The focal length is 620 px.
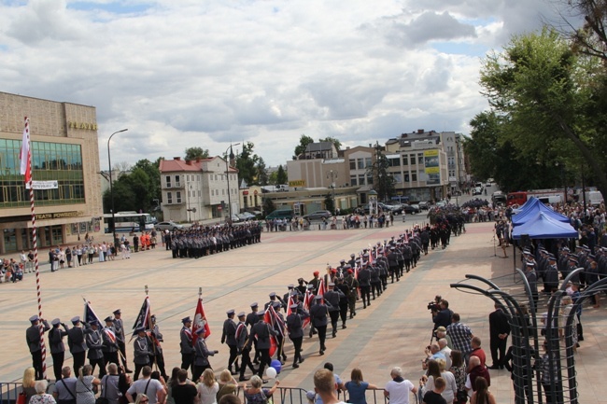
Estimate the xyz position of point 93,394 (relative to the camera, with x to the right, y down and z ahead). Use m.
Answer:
(-3.43, 3.15, 10.09)

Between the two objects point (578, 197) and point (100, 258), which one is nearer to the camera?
point (100, 258)

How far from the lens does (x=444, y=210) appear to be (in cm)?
4981

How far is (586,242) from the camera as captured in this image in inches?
1008

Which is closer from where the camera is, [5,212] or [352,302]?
[352,302]

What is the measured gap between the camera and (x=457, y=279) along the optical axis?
23.3m

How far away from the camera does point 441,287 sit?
2172 centimetres

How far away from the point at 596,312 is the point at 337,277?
7.11 meters

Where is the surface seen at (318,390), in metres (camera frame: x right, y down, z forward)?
(0.13, 1.55, 5.07)

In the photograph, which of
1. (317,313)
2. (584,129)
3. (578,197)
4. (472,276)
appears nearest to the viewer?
(472,276)

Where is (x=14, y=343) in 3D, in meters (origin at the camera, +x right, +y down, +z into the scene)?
(-8.30, 4.07, 17.70)

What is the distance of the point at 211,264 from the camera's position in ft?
112

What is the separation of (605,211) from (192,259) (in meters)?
24.9

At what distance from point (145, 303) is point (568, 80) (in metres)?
25.1

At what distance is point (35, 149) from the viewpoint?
5269 cm

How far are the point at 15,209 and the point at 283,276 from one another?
3197 cm

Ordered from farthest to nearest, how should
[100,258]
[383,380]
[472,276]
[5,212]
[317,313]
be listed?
[5,212] > [100,258] > [317,313] > [383,380] > [472,276]

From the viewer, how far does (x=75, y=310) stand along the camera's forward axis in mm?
22328

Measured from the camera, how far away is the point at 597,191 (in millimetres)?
53406

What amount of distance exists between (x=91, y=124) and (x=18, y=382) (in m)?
53.5

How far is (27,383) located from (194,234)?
1185 inches

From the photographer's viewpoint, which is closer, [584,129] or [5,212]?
[584,129]

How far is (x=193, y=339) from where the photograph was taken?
1284 cm
